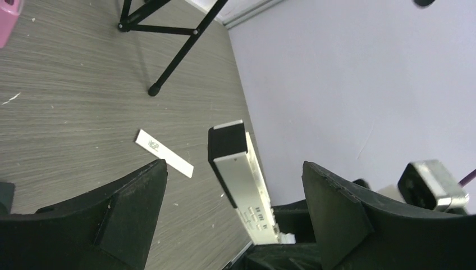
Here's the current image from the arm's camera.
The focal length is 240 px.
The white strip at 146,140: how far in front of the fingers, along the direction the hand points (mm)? 198 mm
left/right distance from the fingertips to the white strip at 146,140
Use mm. Left 165 mm
